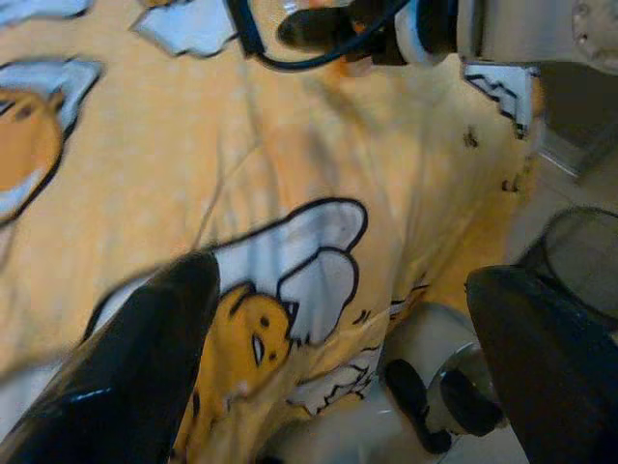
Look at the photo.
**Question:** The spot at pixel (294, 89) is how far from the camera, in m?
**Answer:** 0.341 metres

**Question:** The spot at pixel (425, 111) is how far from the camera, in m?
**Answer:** 0.367 metres

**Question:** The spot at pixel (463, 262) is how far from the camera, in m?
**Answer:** 0.597 metres

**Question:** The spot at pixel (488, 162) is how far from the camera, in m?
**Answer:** 0.446 metres

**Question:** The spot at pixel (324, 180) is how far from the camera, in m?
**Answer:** 0.315 metres

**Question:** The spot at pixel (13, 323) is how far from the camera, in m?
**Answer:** 0.236 metres

